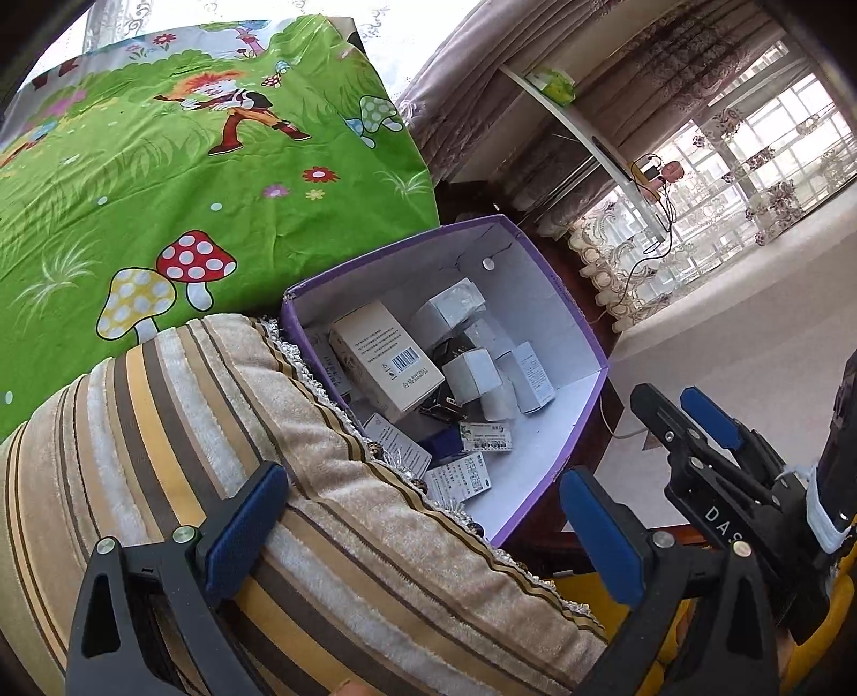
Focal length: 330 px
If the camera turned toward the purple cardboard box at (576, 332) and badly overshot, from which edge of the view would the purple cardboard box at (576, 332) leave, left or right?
left

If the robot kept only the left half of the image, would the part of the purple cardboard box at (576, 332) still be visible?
no

